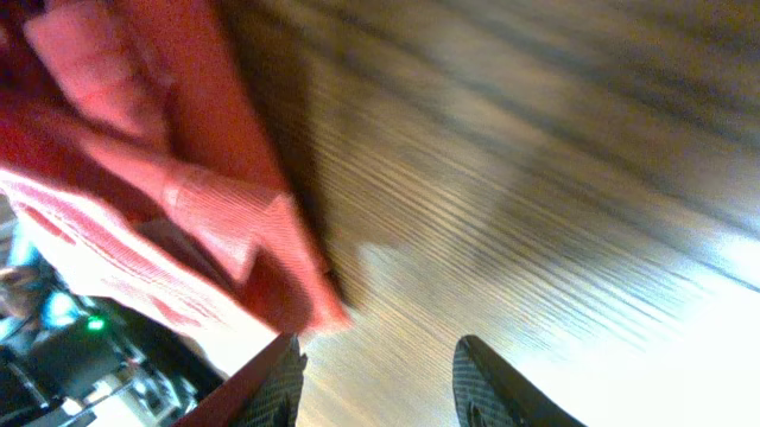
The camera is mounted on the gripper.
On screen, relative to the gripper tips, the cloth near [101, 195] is higher.
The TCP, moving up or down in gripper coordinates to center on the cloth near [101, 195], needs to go 2.5 centimetres up.
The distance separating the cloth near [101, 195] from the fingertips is 10.2 centimetres.
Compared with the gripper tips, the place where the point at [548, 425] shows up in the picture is lower.
